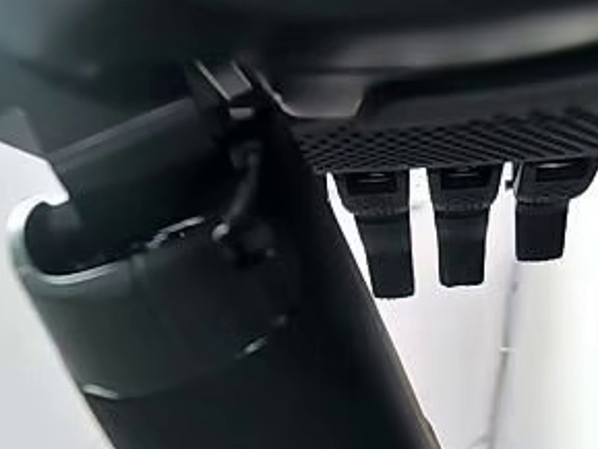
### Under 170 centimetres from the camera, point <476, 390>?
Yes

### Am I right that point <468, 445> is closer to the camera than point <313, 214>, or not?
No

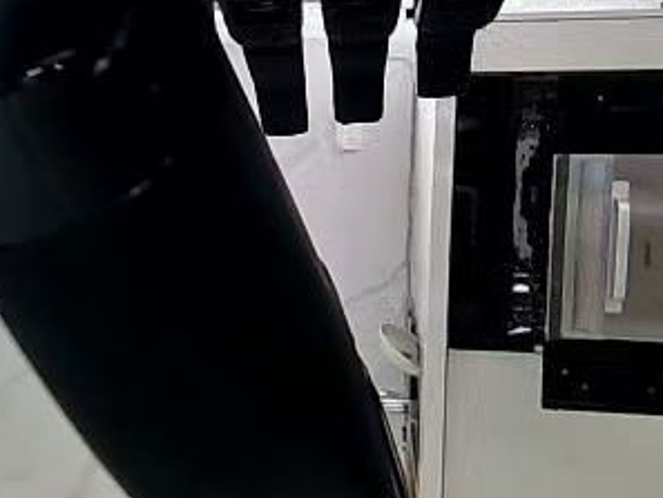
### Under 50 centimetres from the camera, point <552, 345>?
No

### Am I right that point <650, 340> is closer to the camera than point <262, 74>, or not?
No

